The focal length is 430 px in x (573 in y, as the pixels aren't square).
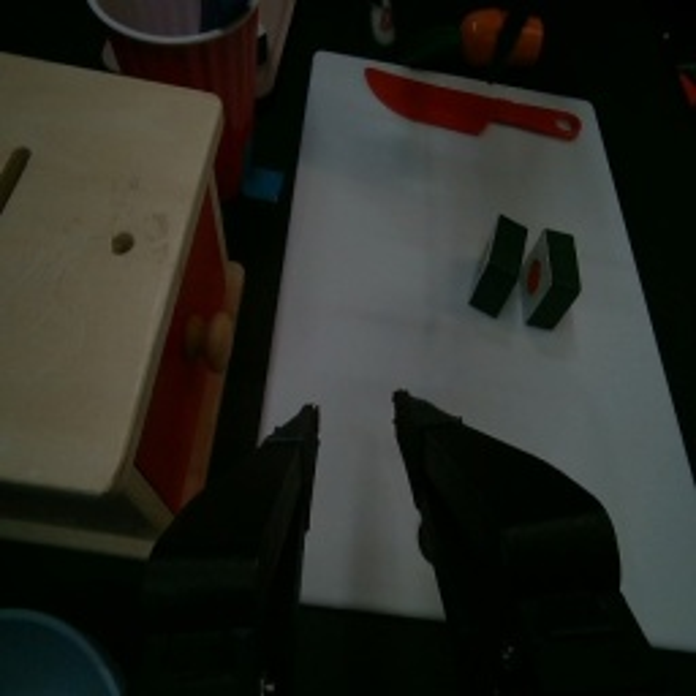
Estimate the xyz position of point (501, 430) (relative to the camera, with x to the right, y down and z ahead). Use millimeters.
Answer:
(98, 38, 274)

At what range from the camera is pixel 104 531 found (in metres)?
0.22

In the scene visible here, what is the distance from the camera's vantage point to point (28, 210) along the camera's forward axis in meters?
0.17

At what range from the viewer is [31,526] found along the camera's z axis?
219 mm

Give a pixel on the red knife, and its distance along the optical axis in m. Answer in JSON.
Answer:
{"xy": [468, 107], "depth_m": 0.389}

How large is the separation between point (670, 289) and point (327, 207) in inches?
10.90

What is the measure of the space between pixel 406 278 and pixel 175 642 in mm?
263

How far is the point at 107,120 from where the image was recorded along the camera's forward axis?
0.626 feet

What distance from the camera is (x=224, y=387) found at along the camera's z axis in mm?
268

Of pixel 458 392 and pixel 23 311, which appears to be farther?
pixel 458 392

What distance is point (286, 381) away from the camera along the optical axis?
10.70 inches

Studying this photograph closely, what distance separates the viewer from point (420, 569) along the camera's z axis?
0.783 feet

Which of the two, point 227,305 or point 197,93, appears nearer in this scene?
point 197,93

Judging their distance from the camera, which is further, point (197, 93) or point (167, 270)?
point (197, 93)

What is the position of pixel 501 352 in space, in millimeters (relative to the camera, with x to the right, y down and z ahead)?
(106, 0, 296)

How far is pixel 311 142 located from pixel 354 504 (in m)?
0.23

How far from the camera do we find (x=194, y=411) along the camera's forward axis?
0.24m

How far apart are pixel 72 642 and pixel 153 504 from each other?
4.7 cm
